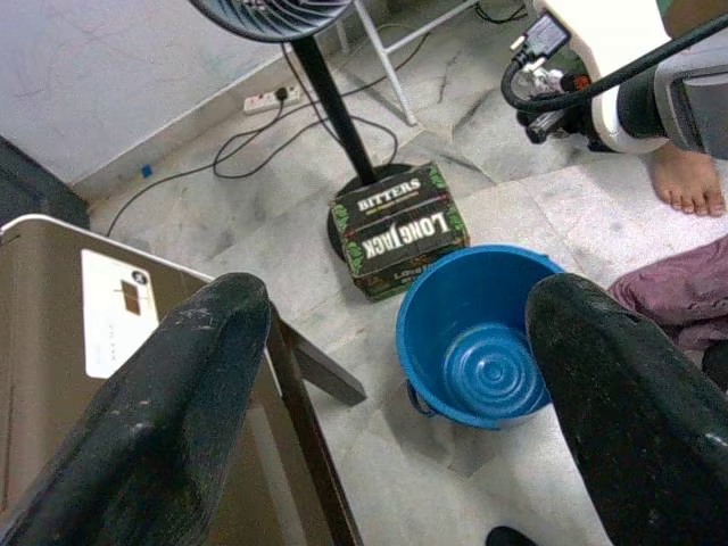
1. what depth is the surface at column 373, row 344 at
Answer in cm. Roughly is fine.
93 centimeters
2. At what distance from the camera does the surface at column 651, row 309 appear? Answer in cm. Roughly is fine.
76 centimeters
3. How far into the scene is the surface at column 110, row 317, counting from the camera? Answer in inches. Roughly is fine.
11 inches
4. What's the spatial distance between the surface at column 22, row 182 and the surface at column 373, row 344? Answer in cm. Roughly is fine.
93 centimeters
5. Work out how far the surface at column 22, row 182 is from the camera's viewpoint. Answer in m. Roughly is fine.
1.10 meters
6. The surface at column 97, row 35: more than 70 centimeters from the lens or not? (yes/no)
yes
